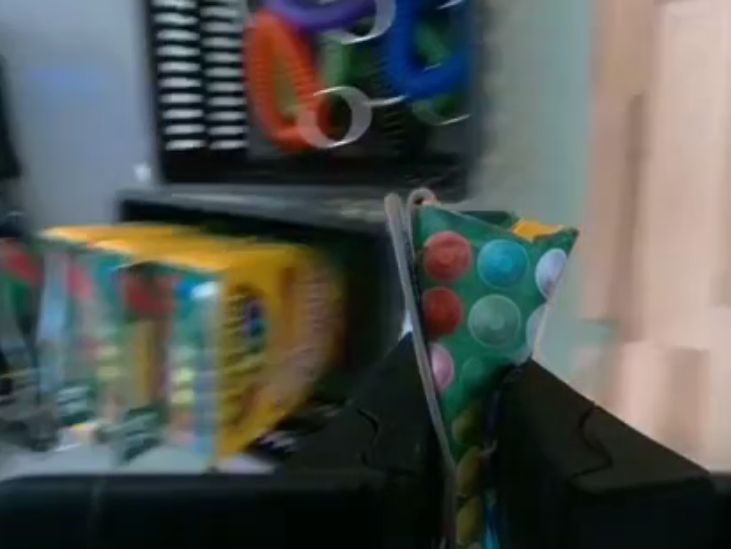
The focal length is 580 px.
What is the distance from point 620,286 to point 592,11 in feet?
0.562

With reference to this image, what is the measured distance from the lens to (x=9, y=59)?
6.948 feet

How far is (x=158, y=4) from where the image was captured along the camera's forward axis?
254 millimetres

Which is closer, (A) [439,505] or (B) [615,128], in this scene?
(A) [439,505]

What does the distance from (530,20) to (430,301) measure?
336 millimetres

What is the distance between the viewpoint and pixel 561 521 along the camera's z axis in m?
0.059

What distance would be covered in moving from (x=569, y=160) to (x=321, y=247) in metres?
0.199

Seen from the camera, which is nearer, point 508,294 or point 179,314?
point 508,294

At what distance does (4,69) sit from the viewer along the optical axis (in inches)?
84.34

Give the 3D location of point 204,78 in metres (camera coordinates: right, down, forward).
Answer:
(-0.076, -0.093, 0.276)

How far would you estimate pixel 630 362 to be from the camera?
14.22 inches

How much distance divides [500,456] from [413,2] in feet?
0.638

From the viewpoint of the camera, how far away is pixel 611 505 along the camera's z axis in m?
0.049

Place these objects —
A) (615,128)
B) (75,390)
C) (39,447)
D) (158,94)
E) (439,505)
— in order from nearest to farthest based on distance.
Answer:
(439,505)
(75,390)
(158,94)
(615,128)
(39,447)

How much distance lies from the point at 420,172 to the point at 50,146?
7.249 ft

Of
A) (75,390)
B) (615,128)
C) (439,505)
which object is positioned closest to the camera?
(439,505)

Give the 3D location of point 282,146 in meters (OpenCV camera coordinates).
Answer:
(-0.037, -0.058, 0.262)

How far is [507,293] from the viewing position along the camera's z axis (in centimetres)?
8.2

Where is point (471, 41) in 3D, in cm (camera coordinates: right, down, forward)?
(3.9, -8.6, 20.8)

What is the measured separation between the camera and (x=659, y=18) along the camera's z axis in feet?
1.049

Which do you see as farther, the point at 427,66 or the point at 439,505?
the point at 427,66

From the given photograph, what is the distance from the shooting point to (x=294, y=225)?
246mm

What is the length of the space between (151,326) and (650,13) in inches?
12.53
